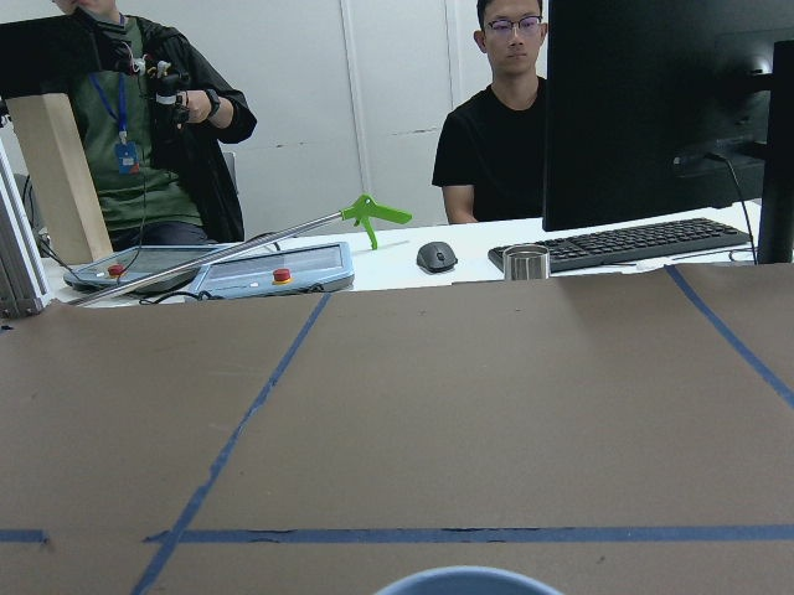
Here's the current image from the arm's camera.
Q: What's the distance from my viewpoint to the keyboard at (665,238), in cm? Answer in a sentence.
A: The keyboard at (665,238) sits 102.6cm from the camera.
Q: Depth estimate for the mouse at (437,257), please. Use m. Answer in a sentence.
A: Measured from the camera, the mouse at (437,257) is 1.059m away.
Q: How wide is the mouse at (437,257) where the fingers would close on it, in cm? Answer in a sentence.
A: To fit around the mouse at (437,257), the fingers should spread 6.7cm.
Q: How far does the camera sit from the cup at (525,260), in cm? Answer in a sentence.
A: The estimated depth of the cup at (525,260) from the camera is 70.5cm.
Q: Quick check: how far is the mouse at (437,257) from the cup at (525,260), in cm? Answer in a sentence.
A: The segment joining the mouse at (437,257) and the cup at (525,260) has a length of 36.5cm.
